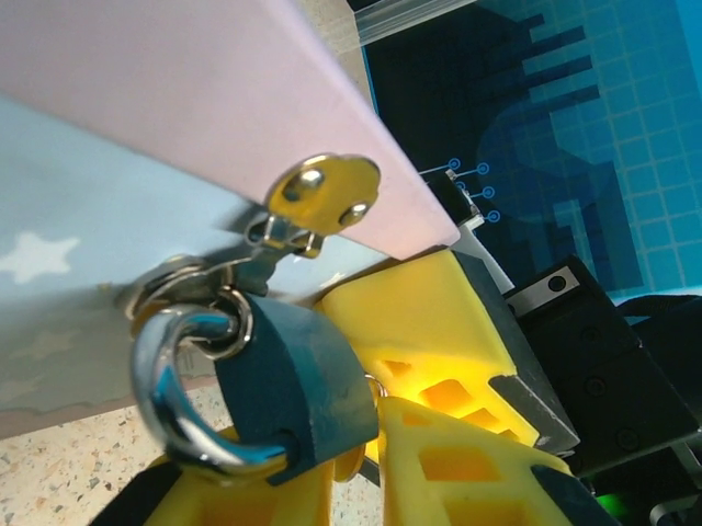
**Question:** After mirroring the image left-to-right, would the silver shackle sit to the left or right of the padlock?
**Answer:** right

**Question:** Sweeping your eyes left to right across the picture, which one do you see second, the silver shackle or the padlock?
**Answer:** the padlock

